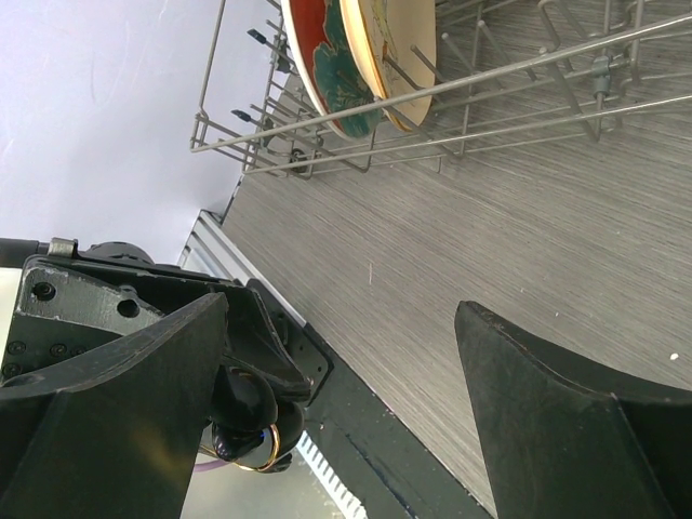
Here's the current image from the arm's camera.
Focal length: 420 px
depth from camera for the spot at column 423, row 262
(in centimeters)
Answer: 43.3 centimeters, roughly.
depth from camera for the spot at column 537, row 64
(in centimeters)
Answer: 21.6 centimeters, roughly.
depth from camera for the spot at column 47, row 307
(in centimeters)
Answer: 16.9 centimeters, roughly.
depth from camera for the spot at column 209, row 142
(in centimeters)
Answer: 68.0 centimeters, roughly.
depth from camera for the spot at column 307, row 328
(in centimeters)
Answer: 52.6 centimeters, roughly.
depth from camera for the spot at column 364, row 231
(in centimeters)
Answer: 49.1 centimeters, roughly.
